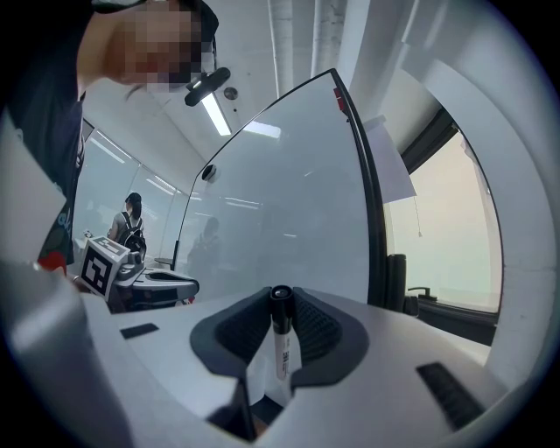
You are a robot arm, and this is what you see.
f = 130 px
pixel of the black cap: x=281, y=310
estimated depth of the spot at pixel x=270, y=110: 0.424 m
